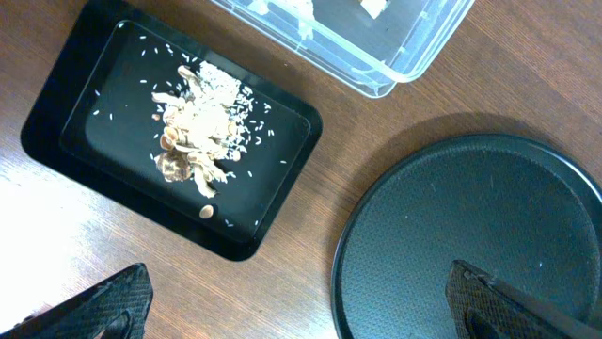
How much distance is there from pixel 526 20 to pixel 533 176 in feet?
0.627

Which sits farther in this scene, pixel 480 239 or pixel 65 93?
pixel 480 239

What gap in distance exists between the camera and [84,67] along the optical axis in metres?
0.338

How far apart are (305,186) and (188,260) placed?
0.168 metres

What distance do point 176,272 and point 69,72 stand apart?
25.4 cm

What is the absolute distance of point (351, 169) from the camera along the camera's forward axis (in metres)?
0.371

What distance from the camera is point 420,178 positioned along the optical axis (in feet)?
1.222

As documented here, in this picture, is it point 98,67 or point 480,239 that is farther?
point 480,239

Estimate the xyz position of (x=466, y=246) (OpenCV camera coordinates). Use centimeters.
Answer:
(20.5, 9.4, 38.2)

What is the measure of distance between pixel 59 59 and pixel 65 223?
18.7 cm

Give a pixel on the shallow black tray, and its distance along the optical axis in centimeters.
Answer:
(57, 122), 34.2 centimeters

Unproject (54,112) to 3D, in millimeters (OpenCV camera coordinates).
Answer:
(-275, -65, 333)

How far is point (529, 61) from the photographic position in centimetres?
37.1

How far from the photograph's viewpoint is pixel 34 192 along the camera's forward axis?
35.6cm

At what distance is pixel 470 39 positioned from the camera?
0.366 metres

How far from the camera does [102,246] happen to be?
364 mm

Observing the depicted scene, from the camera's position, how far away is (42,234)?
0.360 meters

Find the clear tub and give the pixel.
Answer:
(395, 56)
